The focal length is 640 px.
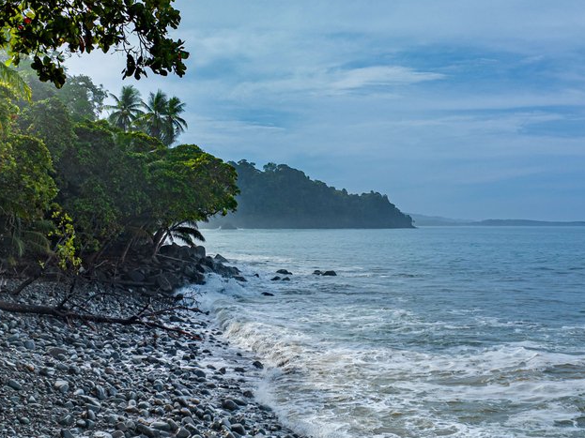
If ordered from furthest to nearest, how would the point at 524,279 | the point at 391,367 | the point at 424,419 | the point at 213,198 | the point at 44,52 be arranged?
the point at 524,279, the point at 213,198, the point at 391,367, the point at 424,419, the point at 44,52

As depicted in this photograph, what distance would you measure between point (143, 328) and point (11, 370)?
8.40 metres

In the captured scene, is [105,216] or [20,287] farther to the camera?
[105,216]

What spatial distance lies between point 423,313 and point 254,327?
859 cm

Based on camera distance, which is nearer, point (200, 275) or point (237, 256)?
point (200, 275)

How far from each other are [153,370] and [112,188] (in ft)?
60.6

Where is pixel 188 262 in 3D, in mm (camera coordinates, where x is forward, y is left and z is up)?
(41210, 6796, -2814)

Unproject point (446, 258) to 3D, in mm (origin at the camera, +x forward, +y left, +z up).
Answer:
(72942, -17118, -4469)

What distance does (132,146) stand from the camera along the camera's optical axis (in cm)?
3578

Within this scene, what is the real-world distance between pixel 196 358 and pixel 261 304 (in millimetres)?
13689

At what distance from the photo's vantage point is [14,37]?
6647mm

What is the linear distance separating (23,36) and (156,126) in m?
59.1

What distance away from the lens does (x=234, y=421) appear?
11009 millimetres

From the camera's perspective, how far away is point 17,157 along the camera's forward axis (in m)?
19.2

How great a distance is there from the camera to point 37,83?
1697 inches

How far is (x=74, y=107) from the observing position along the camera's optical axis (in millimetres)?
44475

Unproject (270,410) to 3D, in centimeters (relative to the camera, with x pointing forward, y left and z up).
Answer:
(1227, 43, -369)

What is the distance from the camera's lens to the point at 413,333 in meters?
22.1

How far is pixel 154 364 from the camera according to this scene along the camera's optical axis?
14.8 metres

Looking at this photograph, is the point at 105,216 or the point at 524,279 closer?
the point at 105,216

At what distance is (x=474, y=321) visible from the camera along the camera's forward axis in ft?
84.4

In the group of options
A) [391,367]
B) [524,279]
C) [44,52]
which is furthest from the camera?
[524,279]

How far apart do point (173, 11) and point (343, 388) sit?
10270 mm
